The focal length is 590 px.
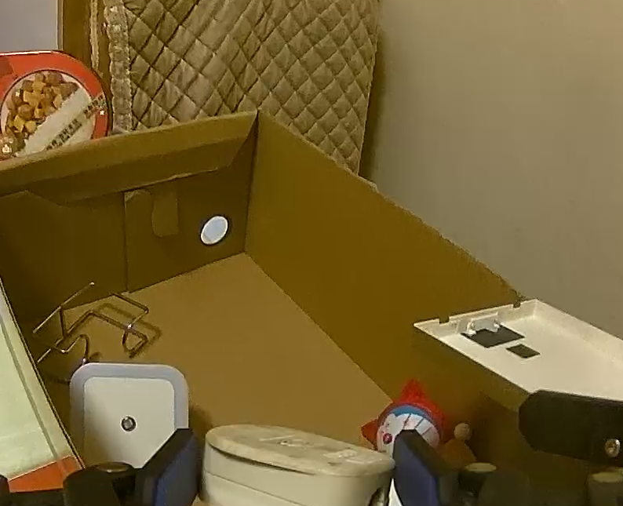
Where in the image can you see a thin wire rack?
(99, 322)

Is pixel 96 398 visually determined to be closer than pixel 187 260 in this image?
Yes

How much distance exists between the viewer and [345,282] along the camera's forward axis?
390 millimetres

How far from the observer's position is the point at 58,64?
49.5cm

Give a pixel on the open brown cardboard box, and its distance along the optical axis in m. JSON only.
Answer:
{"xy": [283, 303], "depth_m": 0.445}

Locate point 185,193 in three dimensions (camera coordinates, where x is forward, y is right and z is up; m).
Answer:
(0.413, -0.090, 0.043)

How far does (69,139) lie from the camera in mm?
520

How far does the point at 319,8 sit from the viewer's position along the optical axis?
734 mm

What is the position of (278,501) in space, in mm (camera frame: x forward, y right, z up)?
(125, -7, -56)

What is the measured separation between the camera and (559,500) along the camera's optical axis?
88 millimetres

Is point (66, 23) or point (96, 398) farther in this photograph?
point (66, 23)

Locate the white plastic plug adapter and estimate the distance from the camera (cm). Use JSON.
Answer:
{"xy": [295, 479], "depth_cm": 12.4}

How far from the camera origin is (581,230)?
0.724m

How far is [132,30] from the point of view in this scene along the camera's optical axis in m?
0.588

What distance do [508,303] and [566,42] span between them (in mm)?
535

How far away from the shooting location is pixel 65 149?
33.8 centimetres

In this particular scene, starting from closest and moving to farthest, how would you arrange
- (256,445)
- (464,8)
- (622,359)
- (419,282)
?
(256,445) < (622,359) < (419,282) < (464,8)

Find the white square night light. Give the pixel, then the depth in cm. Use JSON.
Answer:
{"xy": [126, 420], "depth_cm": 28.8}

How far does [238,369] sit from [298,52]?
503mm

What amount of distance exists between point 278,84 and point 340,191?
1.421 ft

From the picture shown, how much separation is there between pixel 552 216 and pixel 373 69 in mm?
335
